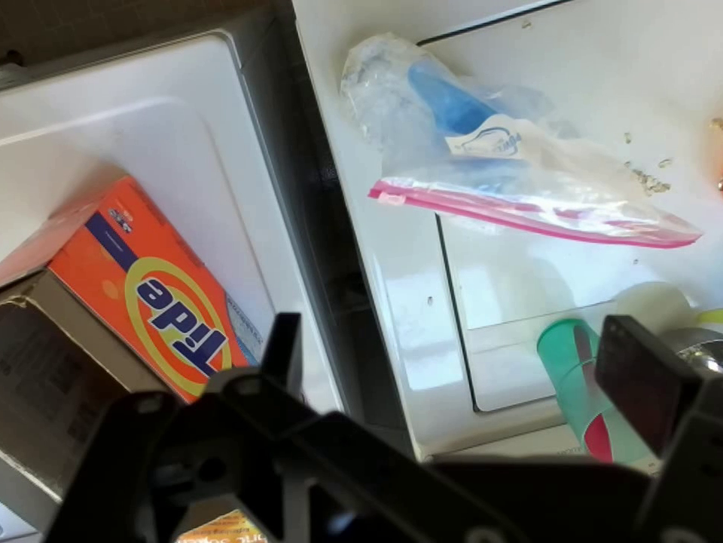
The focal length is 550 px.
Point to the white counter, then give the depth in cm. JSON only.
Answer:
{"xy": [412, 301], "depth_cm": 59.7}

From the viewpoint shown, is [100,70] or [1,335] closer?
[1,335]

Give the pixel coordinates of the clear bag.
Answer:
[498, 180]

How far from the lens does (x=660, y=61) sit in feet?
1.636

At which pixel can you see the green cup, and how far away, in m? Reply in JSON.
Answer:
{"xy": [574, 384], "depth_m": 0.552}

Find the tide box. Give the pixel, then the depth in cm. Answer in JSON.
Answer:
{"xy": [160, 301], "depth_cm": 44.3}

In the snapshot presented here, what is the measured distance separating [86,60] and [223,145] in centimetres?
13.3

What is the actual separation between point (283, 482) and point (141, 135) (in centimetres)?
45.7

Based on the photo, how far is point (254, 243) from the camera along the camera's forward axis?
552 mm

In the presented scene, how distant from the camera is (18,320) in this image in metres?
0.421

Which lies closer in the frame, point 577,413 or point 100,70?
point 100,70

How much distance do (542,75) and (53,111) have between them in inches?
16.80

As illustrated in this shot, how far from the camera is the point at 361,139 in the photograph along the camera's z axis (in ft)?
1.676

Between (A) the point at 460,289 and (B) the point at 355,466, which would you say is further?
(A) the point at 460,289

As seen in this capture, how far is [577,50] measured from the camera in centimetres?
49.0

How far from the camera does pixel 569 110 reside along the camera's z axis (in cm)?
51.3

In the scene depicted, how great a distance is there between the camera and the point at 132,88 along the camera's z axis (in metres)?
0.464

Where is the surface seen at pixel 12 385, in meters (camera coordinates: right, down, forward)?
(-0.254, 0.083, 0.394)

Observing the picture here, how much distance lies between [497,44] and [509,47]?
1.1 cm

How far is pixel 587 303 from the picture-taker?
2.016ft

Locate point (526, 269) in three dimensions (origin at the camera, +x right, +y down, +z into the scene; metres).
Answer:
(0.173, -0.002, 0.590)
